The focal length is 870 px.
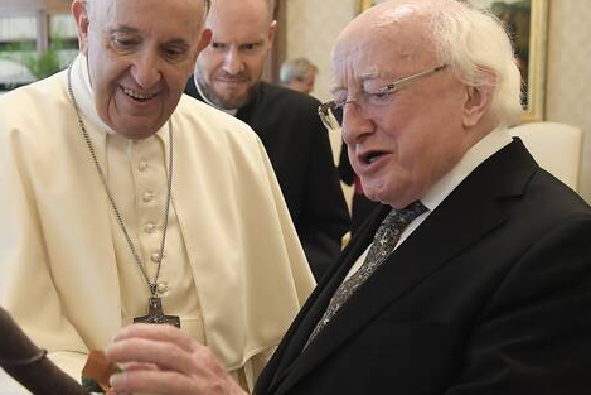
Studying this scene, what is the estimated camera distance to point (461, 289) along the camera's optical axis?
1.29 meters

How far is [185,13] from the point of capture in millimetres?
1585

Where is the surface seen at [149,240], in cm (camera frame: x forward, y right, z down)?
(184, -31, 9)

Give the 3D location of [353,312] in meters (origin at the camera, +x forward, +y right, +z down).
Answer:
(1.36, 0.09, 0.18)

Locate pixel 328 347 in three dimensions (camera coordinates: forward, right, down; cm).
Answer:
(135, 5, 24)

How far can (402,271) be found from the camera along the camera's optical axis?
4.46 feet

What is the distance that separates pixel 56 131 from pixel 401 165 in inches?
30.0

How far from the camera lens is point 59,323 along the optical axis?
1653 millimetres

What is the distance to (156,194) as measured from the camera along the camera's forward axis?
188 centimetres

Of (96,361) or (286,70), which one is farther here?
(286,70)

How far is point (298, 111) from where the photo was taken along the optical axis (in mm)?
2777

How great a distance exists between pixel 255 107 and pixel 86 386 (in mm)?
1730

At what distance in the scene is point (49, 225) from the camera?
66.9 inches

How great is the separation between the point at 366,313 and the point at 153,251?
0.64 m

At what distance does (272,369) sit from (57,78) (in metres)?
0.81

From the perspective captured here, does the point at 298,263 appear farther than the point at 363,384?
Yes

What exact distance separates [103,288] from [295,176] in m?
1.13

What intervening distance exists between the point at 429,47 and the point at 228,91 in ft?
4.42

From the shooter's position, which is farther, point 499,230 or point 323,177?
point 323,177

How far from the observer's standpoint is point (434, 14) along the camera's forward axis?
4.59 feet

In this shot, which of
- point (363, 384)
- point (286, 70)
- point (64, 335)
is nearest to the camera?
point (363, 384)

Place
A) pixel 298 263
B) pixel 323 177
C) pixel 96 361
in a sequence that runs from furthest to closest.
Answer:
pixel 323 177 → pixel 298 263 → pixel 96 361

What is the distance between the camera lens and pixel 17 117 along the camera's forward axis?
1.76m
